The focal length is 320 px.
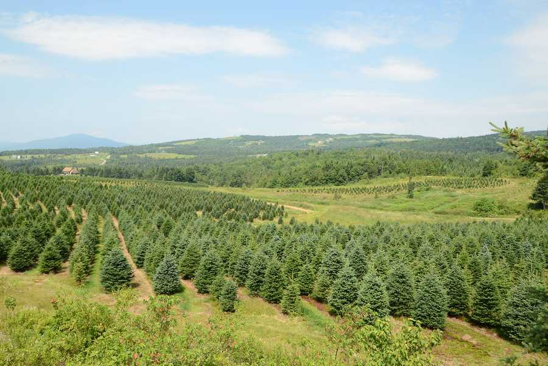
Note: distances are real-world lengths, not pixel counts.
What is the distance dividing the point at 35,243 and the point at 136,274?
14.4 m

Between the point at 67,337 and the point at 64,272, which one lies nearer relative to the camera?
the point at 67,337

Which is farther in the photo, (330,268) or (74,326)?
(330,268)

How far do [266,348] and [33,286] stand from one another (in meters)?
27.7

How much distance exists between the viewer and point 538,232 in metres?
52.9

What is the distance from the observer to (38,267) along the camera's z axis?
42000 mm

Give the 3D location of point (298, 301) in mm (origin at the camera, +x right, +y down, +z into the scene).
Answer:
(2641, 12684, 34438)

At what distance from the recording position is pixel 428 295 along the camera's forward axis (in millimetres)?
31562

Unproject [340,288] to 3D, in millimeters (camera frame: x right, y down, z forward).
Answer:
(6966, 11075, 33906)

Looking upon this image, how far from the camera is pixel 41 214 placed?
58.3 meters

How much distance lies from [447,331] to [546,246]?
2918 cm

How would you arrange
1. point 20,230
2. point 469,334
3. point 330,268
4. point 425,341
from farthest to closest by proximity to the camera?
point 20,230 → point 330,268 → point 469,334 → point 425,341

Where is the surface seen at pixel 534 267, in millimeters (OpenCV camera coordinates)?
(31975, 10335, 39406)

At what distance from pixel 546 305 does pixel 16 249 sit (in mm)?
51432

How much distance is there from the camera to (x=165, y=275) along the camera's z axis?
37.3 m

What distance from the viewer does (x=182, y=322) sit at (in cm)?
3111

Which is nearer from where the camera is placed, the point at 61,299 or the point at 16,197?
the point at 61,299

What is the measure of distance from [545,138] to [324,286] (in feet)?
101

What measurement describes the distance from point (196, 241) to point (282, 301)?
1654 cm

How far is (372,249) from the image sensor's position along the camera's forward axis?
47.8 metres

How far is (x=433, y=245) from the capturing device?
162ft

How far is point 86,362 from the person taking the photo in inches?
563

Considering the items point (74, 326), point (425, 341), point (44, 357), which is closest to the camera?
point (425, 341)
